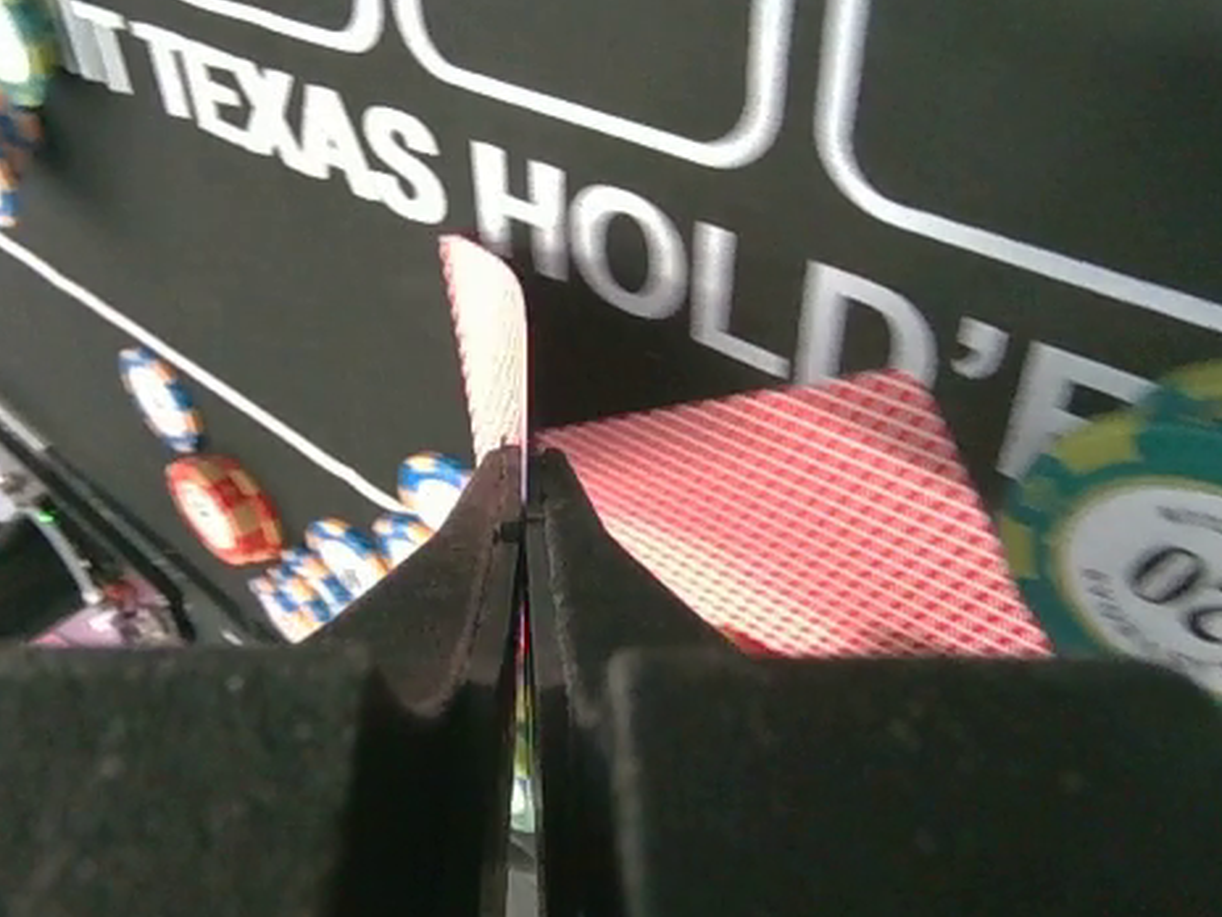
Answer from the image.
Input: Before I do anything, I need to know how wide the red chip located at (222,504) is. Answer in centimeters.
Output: Maybe 4.2 cm.
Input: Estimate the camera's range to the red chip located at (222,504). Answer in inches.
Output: About 12.9 in from the camera.
